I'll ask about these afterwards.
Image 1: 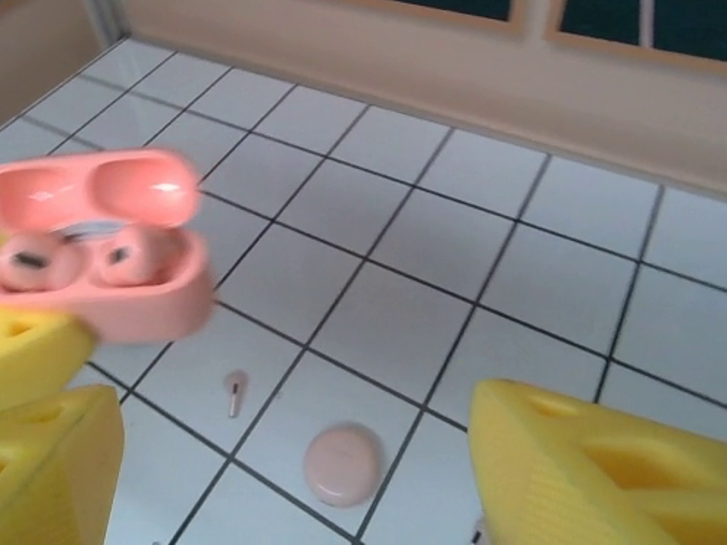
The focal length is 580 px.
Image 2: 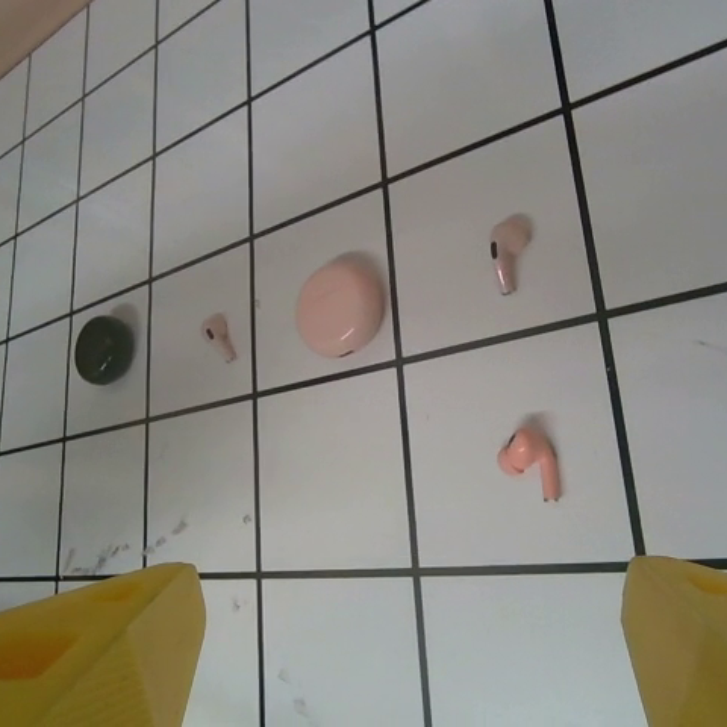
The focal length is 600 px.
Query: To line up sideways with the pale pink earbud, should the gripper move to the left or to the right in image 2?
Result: Right
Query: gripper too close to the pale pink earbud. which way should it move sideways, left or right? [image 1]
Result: Right
